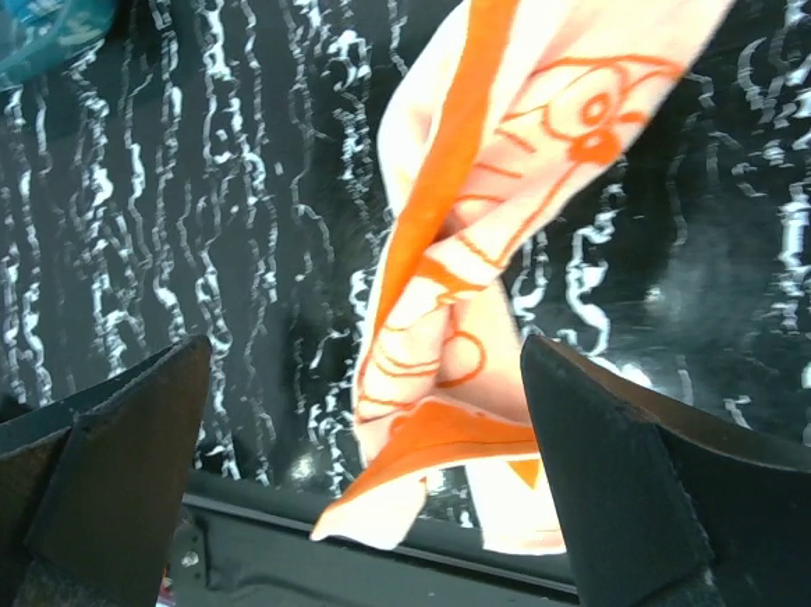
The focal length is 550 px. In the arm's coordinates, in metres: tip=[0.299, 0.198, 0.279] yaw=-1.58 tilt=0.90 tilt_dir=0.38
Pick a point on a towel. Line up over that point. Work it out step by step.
Towel: pixel (570, 36)
Going straight down, the gripper lands at: (531, 285)
Offset right in the picture ~ 0.029 m
Offset up in the picture ~ 0.160 m
Picture right, in the arm's axes = (cos(yaw), sin(yaw)) = (cos(-1.58), sin(-1.58)) = (-0.009, -1.000)
Picture up, in the arm's axes = (-sin(yaw), cos(yaw)) = (1.000, -0.009)
Move = offset right * picture right + offset up * picture up = 0.029 * (-0.009, -1.000) + 0.160 * (1.000, -0.009) = (0.160, -0.030) m
Target = tip + move = (0.299, 0.198) + (0.160, -0.030) = (0.459, 0.168) m
Distance to move = sqrt(0.160**2 + (-0.030)**2) = 0.163 m
Lined up to begin with (within 0.02 m)? 0.163 >= 0.02, so no
